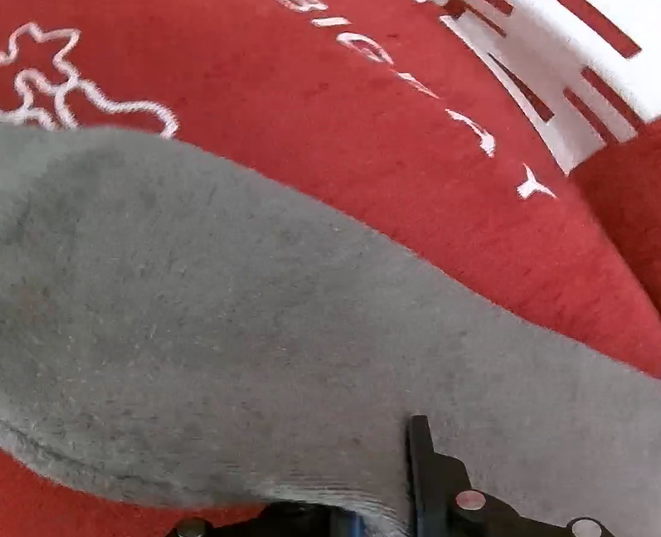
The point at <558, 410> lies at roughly 0.141 m from the camera.
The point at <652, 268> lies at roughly 0.218 m from the camera.
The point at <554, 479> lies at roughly 0.125 m from the camera.
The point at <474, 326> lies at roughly 0.142 m from the camera.
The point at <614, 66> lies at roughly 0.162 m from the camera.
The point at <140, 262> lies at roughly 0.102 m from the camera.
